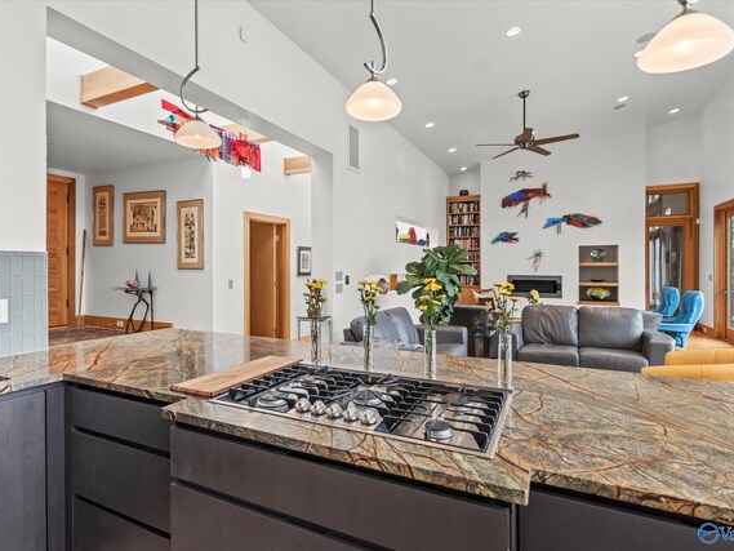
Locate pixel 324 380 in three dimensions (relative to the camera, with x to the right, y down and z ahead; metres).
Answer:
(-0.16, 0.39, 1.55)

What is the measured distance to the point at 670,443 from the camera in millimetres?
1023

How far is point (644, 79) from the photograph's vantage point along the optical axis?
19.2ft

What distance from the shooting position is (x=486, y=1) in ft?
11.9

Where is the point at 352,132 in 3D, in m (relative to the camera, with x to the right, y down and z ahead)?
(-0.18, -1.81, 5.23)

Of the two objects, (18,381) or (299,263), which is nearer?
(18,381)

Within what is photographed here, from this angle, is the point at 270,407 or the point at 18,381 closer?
the point at 270,407

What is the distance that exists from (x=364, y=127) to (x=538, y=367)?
4617 millimetres

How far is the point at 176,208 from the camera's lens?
232 inches

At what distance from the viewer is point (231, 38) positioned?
3173mm

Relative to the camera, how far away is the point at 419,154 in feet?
26.7

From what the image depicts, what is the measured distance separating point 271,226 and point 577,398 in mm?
6129

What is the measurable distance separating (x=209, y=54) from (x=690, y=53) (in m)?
2.85

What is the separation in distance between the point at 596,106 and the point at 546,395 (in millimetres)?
6830

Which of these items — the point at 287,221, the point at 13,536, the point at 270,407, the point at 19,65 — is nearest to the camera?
the point at 270,407

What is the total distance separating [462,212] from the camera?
10.1 m

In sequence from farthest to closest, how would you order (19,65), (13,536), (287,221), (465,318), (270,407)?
(287,221), (465,318), (19,65), (13,536), (270,407)

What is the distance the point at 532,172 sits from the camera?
27.9ft

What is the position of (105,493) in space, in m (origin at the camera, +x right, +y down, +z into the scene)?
(-1.02, 0.85, 1.60)

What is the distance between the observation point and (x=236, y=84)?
10.6 ft

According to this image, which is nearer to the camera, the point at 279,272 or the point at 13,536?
the point at 13,536

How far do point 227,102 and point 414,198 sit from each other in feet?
16.7

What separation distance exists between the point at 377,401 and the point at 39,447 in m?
1.36
